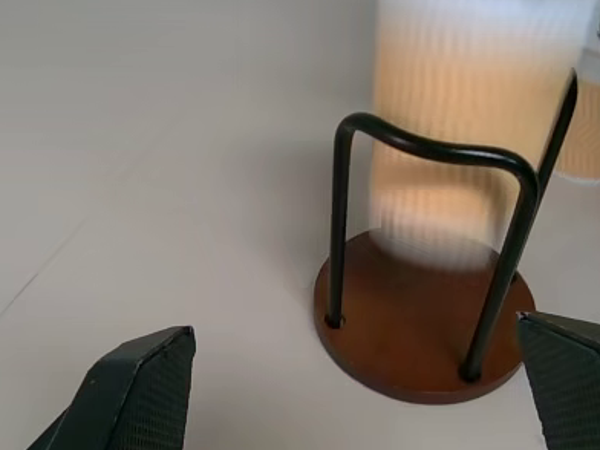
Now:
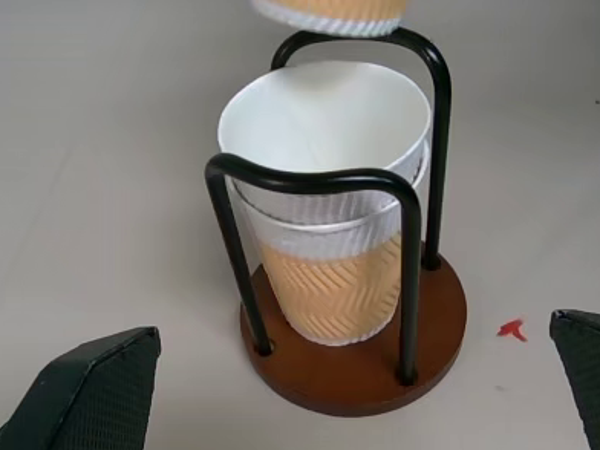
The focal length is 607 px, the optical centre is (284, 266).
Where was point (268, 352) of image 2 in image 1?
[337, 326]
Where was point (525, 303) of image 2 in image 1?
hidden
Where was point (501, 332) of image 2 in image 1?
hidden
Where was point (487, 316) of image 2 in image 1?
hidden
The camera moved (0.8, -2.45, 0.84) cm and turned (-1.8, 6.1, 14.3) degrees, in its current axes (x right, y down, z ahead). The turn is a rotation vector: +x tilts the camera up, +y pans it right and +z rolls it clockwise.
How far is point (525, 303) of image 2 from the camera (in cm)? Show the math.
Same point in image 1: hidden, so can't triangulate
Estimated depth ≈ 27.5 cm
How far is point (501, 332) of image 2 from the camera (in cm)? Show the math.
Same point in image 1: hidden, so can't triangulate
Estimated depth ≈ 26.8 cm
